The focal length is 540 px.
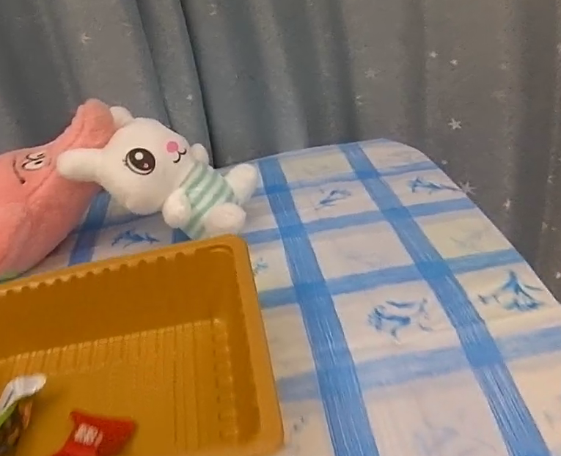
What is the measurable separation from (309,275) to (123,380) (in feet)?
0.635

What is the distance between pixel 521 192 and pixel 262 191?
496mm

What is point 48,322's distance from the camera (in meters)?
0.432

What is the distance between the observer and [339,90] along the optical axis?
804mm

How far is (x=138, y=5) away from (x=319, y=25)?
25.1 centimetres

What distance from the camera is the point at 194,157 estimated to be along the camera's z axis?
0.567m

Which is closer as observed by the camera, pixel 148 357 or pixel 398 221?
pixel 148 357

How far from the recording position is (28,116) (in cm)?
77.4

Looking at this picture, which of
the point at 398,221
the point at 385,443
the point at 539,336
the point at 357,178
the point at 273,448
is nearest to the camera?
the point at 273,448

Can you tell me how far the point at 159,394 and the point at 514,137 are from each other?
0.706 metres

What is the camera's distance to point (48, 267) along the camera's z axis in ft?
1.899

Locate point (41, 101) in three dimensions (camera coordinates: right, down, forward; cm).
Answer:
(-35.3, -20.9, 77.6)

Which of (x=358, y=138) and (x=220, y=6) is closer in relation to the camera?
(x=220, y=6)

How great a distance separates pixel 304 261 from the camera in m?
0.523

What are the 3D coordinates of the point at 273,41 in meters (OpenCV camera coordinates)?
(0.000, -0.245, 0.693)

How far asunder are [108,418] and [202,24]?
1.803 ft

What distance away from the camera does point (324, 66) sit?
781 mm

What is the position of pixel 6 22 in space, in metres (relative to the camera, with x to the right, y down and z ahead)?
(-0.377, -0.326, 0.703)

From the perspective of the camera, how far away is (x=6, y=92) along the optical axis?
0.733 m

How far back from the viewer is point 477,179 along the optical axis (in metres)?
0.871

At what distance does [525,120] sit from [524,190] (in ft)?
0.437

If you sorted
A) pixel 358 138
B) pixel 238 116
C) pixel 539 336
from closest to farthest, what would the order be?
pixel 539 336, pixel 238 116, pixel 358 138

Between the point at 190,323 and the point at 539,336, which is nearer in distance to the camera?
the point at 539,336
